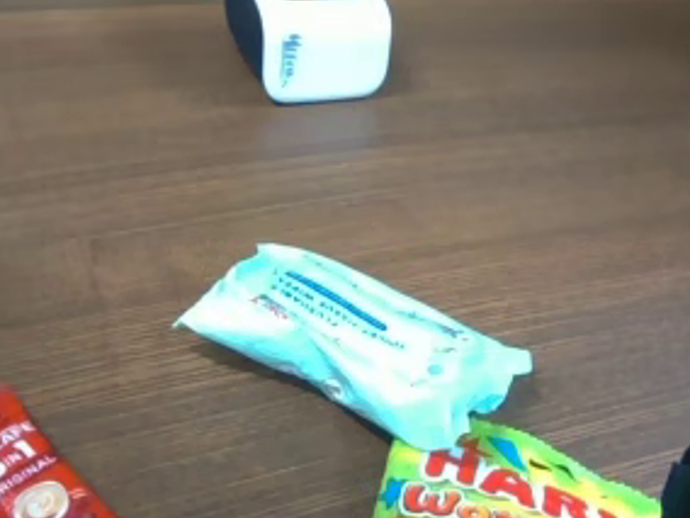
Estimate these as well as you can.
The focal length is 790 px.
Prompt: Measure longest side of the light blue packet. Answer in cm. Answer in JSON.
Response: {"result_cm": 12.0}

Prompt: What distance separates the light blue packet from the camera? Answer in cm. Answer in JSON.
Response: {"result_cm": 32.2}

